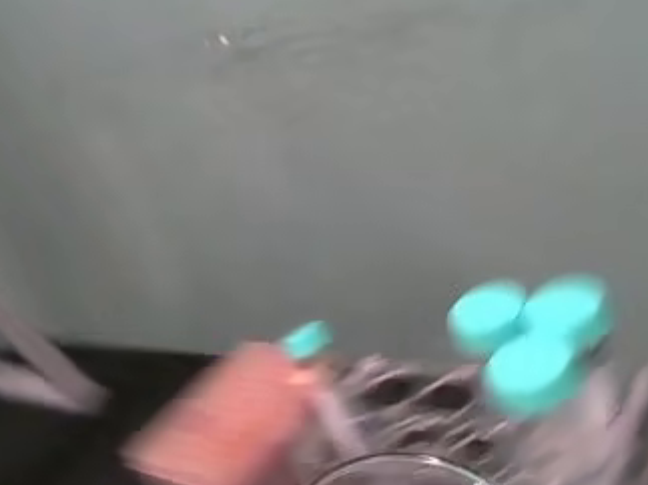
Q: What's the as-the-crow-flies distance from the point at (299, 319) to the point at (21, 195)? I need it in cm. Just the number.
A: 52.0
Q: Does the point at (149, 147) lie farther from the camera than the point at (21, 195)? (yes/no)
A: No.
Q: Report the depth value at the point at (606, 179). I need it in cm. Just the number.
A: 75.9
